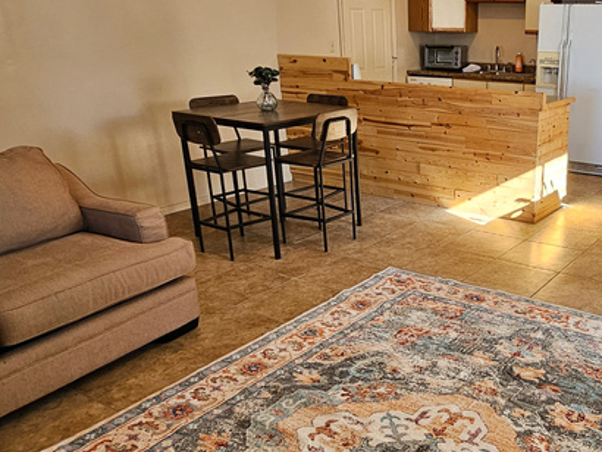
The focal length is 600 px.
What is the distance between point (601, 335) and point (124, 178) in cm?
382

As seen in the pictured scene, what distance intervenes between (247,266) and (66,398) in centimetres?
150

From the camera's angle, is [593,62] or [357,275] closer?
[357,275]

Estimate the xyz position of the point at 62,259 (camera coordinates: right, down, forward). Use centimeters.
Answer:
(-96, 15, 304)

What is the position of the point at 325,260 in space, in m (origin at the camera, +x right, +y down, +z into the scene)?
(0.21, 0.23, 4.11)

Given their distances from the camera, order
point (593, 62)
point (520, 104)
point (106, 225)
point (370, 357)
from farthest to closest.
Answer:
point (593, 62) → point (520, 104) → point (106, 225) → point (370, 357)

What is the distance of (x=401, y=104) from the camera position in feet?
16.6

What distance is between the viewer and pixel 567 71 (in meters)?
5.57

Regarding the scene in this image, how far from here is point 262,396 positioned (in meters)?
2.61

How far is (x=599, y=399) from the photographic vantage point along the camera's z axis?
2.22 metres

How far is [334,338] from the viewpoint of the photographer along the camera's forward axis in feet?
9.89

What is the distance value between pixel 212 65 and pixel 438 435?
415 centimetres

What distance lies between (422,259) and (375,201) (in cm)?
153

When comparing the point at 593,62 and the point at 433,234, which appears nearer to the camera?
the point at 433,234

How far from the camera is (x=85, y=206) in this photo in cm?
347

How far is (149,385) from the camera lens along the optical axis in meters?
2.86

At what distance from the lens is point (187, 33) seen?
532 cm

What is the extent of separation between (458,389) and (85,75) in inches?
143

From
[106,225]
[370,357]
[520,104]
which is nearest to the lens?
[370,357]

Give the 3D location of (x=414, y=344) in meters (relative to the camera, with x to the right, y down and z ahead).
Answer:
(0.57, 0.57, 2.85)

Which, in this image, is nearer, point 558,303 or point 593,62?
point 558,303

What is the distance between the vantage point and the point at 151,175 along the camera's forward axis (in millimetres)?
5386

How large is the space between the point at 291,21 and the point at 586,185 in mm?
3264
